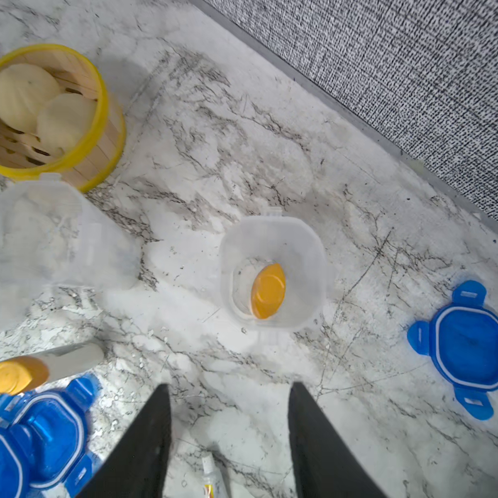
Gripper needs to go left or right to reach the white bottle @ 18,374? Answer in a sentence.
Answer:
Relative to the gripper, the white bottle @ 18,374 is on the left.
how far is the white bottle @ 18,374 in front of gripper along the direction its pointing
Answer in a sentence.
Answer:
Looking down the gripper's axis, the fingertips are behind the white bottle @ 18,374 by 78 mm.
Check: the blue four-tab plastic lid @ 477,355 lies to the left of the end effector?
Answer:
nope
